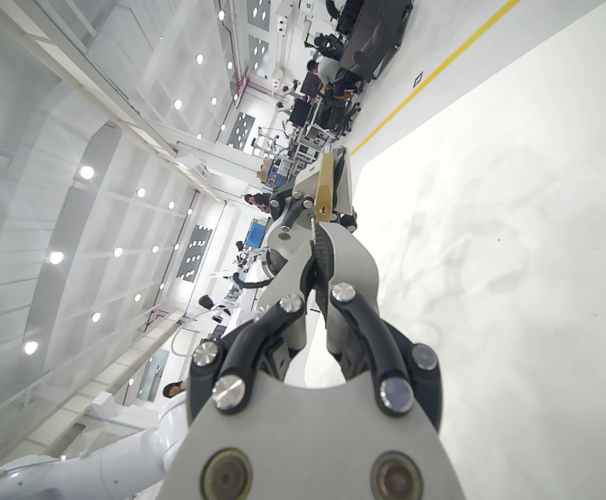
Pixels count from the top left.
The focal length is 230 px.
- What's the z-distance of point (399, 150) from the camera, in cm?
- Looks like 45.4 centimeters.
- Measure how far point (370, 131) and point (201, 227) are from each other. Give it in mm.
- About 5344 millimeters, straight-line.
